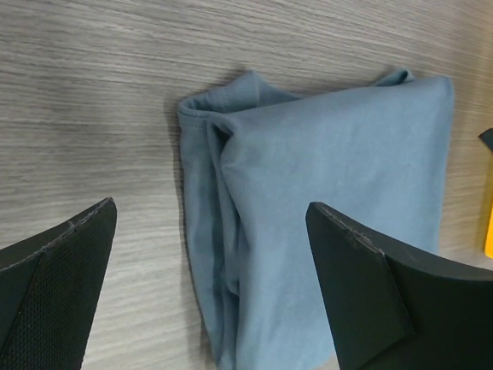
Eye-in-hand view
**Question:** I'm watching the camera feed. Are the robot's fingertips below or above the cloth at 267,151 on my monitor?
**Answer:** In the photo, the robot's fingertips are below the cloth at 267,151.

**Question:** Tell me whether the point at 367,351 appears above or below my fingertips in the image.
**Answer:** In the image, the point at 367,351 is below the fingertips.

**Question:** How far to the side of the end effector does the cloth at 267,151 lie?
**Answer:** Around 29 mm right.

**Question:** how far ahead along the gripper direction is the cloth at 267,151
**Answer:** Roughly 43 mm ahead of the tips.

